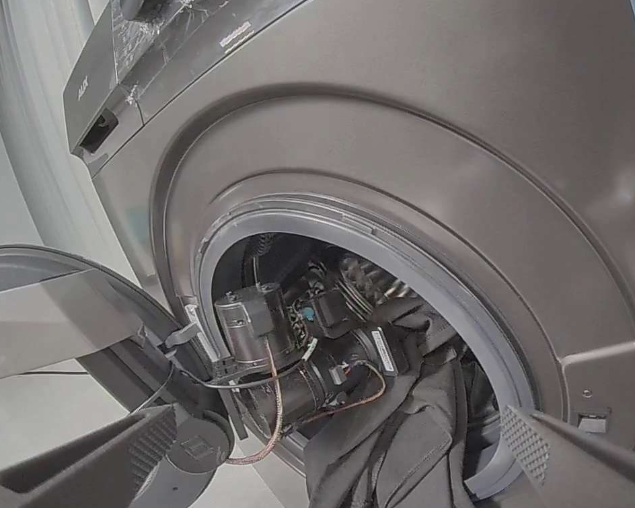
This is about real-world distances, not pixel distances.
- distance between the spot at [529, 215] and the spot at [551, 231]: 12 millimeters
- camera range to the spot at [540, 287]: 148 millimeters
- the spot at [540, 287] → the spot at [537, 31] length: 112 millimeters
